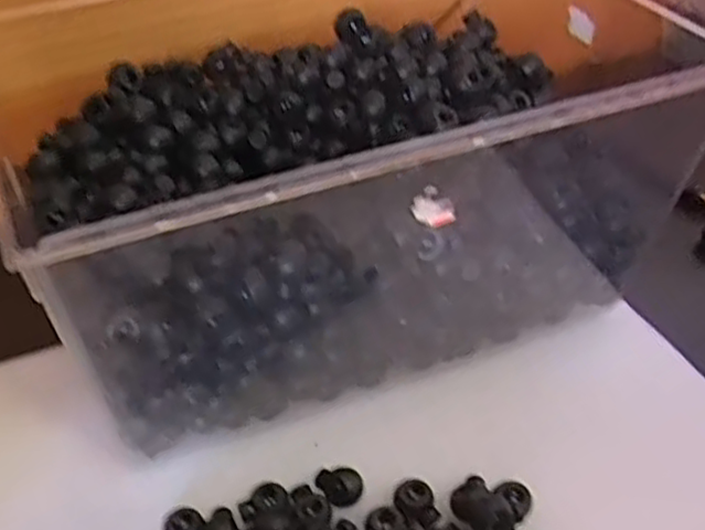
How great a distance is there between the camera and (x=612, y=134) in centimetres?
59.0

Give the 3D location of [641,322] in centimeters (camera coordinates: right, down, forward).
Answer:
(17.2, 3.6, 46.8)

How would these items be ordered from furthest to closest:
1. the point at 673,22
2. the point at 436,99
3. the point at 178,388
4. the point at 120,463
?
the point at 436,99, the point at 673,22, the point at 120,463, the point at 178,388

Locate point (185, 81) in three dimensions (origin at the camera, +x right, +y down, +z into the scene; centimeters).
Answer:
(-10.2, -11.0, 46.1)

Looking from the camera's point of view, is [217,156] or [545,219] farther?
[217,156]

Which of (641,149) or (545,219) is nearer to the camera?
(545,219)

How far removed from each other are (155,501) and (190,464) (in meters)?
0.026

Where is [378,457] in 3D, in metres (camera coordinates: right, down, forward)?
(0.017, 0.129, 0.492)

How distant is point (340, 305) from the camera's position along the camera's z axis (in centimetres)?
35.1

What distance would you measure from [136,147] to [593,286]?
27.3 centimetres

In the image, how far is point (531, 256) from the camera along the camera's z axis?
0.393m

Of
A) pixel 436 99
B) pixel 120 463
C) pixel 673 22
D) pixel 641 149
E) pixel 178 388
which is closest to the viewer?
pixel 178 388

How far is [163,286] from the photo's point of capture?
0.337m

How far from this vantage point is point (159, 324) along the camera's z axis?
311mm

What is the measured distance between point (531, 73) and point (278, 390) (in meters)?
0.260

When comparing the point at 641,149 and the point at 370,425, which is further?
the point at 641,149

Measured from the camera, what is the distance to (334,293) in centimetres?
34.3

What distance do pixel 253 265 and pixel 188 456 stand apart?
12.1 centimetres

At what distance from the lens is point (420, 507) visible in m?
0.350

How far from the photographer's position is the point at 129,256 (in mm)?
353

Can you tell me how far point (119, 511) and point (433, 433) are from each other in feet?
0.692

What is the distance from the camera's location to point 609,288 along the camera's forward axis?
0.465 meters

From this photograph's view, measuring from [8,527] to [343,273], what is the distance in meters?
0.206
